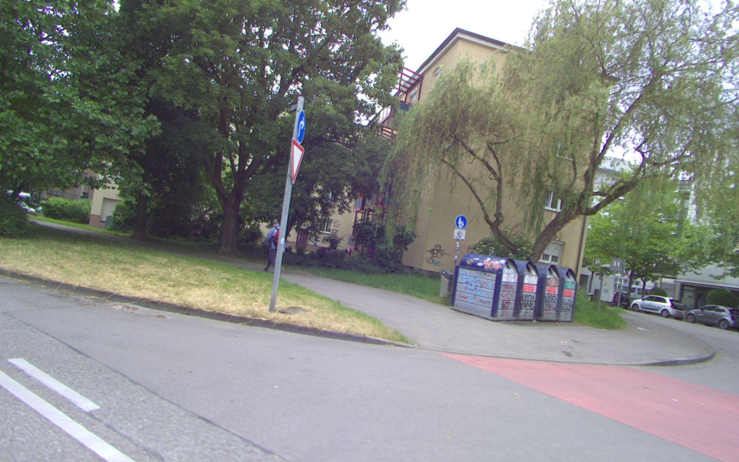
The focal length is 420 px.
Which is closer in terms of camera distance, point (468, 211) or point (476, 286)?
point (476, 286)

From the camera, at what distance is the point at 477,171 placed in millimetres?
22956

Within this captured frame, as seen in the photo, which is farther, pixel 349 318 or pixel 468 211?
pixel 468 211

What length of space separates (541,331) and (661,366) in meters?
2.55

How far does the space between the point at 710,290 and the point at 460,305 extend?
30.4 meters

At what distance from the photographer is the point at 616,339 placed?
454 inches

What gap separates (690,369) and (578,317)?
466 cm

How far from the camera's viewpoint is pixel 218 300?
7.95 metres

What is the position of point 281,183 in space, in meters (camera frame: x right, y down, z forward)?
(-3.78, -1.95, 18.13)

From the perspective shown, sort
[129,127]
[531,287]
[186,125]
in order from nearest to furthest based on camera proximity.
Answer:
[531,287]
[129,127]
[186,125]

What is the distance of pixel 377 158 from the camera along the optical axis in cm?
1770

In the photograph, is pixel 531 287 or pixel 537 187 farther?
pixel 537 187

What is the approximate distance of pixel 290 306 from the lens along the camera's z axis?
868cm

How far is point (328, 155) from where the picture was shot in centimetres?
1756

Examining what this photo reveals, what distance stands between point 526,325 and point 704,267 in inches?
1283

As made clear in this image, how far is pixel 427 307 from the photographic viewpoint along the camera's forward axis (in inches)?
468

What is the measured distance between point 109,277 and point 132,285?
43.3 inches

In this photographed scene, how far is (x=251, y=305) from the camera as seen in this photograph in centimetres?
815

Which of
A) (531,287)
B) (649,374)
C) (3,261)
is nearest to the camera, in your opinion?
(649,374)

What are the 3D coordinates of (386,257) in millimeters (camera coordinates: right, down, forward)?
(859, 1304, 21651)

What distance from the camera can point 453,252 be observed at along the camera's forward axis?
892 inches

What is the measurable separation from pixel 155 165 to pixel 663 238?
137 feet

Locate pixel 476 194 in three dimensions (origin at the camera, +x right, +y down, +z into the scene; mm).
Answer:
(4908, -1571, 19433)
